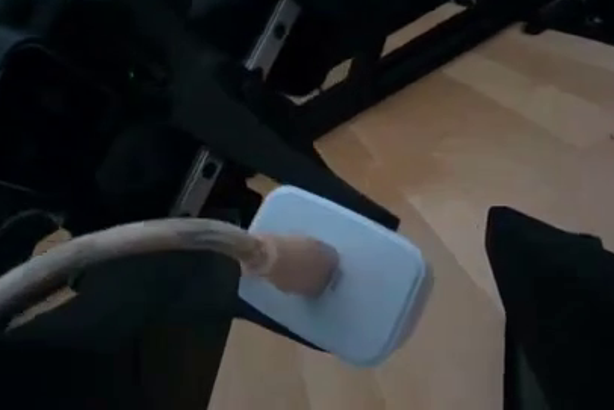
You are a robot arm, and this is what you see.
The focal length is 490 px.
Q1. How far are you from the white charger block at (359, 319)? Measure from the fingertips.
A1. My estimate: 1.9 centimeters.

